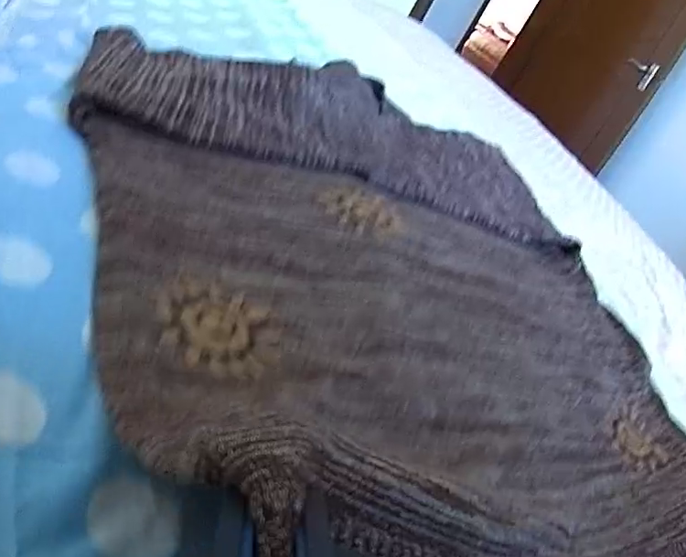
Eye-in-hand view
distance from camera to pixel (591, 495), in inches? 10.4 in
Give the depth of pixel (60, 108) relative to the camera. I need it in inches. 12.0 in
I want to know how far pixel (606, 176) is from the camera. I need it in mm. 2442 mm
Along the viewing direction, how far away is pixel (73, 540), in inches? 5.4 in
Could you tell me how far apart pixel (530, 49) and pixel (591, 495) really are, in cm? 302.9 cm
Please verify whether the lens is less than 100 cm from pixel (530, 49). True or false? false
